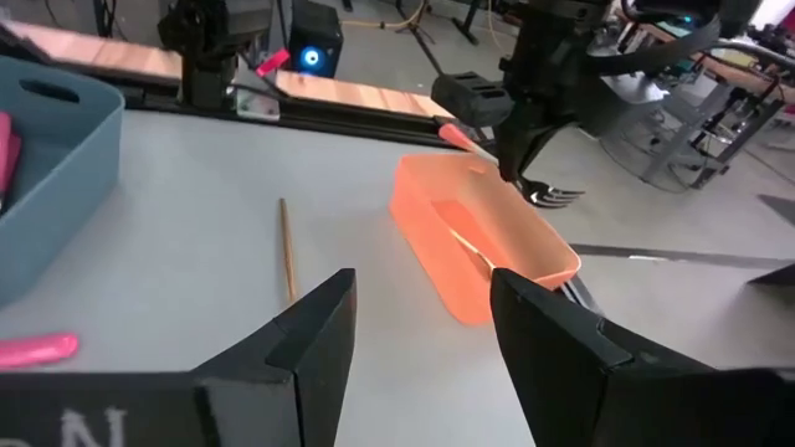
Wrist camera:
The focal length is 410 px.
Prompt: State the distance between the gripper fingertips and the thin gold fork handle located at (286, 246).
1. 66 mm
2. 177 mm
3. 288 mm
4. 108 mm
Response: 3.

